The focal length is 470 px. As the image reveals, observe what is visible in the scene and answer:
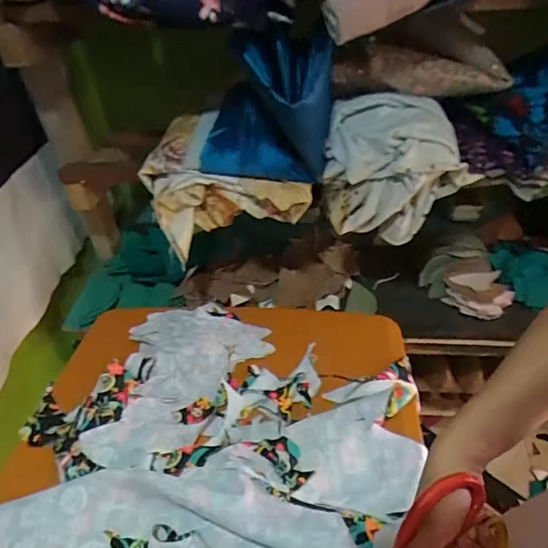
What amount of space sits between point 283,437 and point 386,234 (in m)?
0.328

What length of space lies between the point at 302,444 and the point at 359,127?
0.426 metres

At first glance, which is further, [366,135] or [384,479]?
[366,135]

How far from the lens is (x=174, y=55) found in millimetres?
721

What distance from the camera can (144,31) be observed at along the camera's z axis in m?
0.616

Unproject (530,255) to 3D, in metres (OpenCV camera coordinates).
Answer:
(0.461, -0.034, 0.851)

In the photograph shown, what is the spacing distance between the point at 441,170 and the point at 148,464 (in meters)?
0.523

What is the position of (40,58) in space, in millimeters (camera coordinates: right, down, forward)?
(-348, -321, 705)

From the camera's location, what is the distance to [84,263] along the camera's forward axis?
102.5 centimetres

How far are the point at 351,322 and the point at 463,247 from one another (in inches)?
11.73

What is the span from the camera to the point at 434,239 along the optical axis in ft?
2.928

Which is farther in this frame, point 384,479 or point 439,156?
point 439,156

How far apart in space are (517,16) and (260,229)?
1.704 feet

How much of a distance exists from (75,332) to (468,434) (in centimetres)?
74.2

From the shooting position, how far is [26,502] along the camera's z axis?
0.486 metres

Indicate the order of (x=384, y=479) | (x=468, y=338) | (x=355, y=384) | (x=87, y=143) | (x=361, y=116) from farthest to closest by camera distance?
(x=87, y=143), (x=468, y=338), (x=361, y=116), (x=355, y=384), (x=384, y=479)

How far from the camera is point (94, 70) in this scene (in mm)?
845

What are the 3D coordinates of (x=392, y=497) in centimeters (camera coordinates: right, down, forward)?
(12.2, 23.2, 49.1)

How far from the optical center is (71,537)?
18.53 inches

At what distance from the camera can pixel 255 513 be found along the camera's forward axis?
458 mm

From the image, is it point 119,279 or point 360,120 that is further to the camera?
point 119,279

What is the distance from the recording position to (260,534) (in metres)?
0.446

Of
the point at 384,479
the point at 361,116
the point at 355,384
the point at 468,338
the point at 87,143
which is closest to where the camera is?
the point at 384,479
